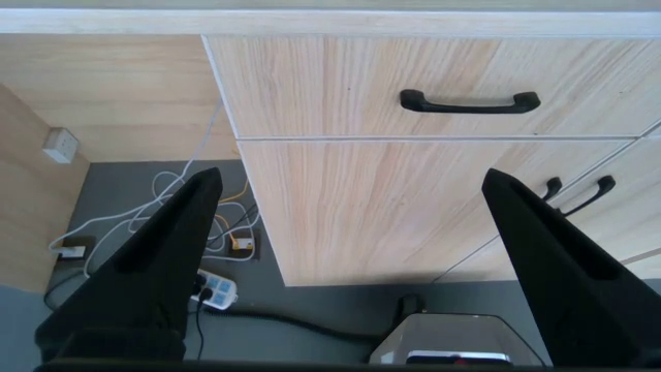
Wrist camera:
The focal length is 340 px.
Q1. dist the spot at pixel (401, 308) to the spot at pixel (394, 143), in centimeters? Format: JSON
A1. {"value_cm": 69.8}

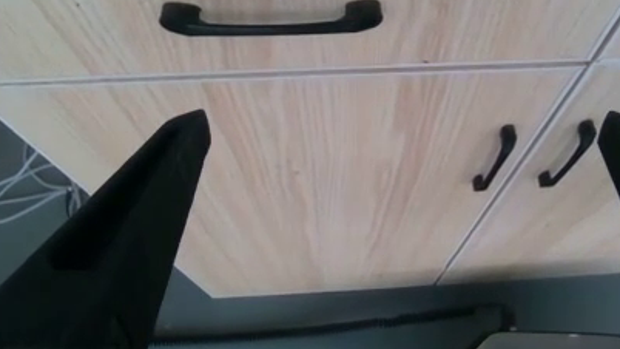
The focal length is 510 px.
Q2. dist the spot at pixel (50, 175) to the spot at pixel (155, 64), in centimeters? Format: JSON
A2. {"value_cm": 89.9}

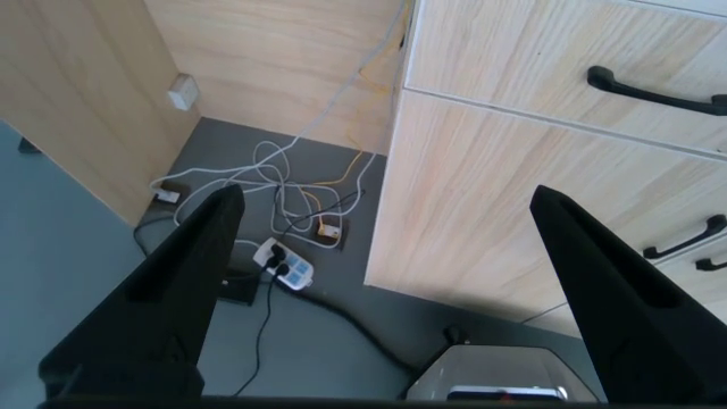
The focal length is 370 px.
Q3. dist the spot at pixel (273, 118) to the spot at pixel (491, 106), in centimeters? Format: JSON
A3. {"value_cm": 88.5}

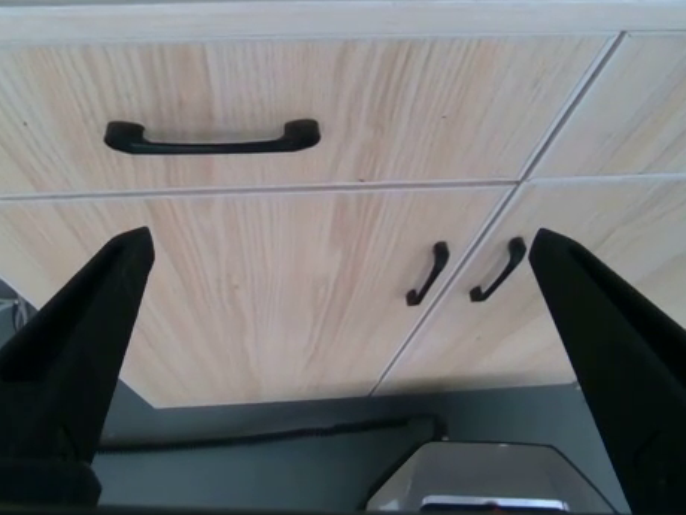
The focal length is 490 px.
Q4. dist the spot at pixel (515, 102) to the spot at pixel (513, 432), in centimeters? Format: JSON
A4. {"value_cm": 87.7}

